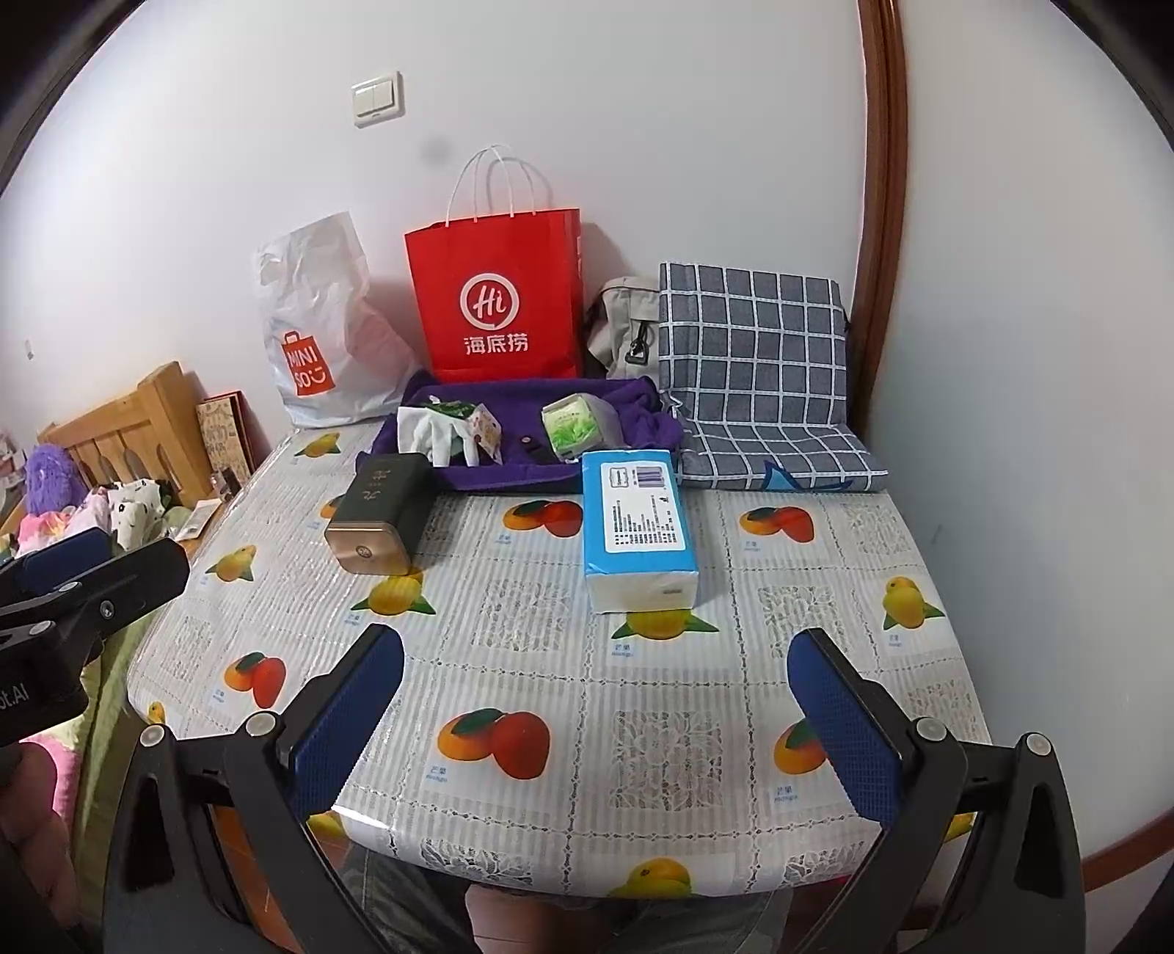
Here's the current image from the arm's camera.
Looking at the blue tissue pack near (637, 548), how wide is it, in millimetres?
87mm
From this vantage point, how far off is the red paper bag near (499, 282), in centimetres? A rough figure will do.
56cm
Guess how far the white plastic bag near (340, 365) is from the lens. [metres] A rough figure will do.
0.55m
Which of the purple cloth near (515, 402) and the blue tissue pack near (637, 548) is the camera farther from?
the purple cloth
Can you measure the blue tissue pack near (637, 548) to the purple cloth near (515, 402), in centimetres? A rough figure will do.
37cm
